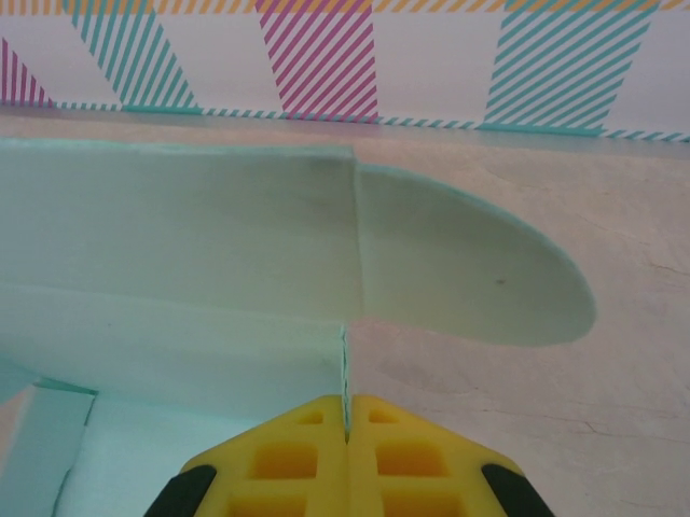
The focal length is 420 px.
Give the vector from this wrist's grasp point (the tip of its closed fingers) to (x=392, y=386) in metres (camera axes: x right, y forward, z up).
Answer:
(0.027, 0.135, -0.033)

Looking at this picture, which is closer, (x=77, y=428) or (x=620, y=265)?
(x=77, y=428)

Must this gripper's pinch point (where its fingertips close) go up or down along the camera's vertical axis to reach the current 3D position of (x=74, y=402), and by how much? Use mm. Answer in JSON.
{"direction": "down", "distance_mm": 19}

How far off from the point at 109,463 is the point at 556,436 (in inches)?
7.73

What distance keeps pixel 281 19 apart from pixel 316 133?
86 millimetres

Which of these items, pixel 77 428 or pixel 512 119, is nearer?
pixel 77 428

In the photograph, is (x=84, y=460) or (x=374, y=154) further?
(x=374, y=154)

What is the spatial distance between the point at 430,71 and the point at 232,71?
0.167 m

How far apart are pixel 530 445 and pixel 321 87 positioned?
0.976ft

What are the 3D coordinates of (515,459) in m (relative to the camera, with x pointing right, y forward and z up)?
(0.084, 0.201, -0.095)

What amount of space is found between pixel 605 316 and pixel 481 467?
0.214m

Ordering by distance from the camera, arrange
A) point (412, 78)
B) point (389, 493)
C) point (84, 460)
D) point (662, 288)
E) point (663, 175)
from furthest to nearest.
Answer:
point (412, 78)
point (663, 175)
point (662, 288)
point (84, 460)
point (389, 493)

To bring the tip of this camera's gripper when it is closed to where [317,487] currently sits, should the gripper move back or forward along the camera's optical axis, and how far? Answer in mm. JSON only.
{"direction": "back", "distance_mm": 35}

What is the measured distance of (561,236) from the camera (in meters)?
0.265

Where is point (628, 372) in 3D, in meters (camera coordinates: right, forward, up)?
(0.148, 0.216, -0.058)

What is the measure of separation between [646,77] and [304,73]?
9.71 inches

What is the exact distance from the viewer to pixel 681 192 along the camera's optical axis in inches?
10.70

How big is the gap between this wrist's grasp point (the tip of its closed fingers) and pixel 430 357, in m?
0.150

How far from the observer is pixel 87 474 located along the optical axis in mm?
152

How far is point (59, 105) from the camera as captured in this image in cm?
44.2

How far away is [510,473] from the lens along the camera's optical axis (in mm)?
60

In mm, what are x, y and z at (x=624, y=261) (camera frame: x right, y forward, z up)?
(170, 250, -1)

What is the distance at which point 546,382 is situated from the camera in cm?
21.8

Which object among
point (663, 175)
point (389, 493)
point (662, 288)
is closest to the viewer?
point (389, 493)

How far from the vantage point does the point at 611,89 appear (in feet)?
0.976

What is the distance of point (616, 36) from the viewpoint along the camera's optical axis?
269 mm

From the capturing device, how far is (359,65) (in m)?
0.328
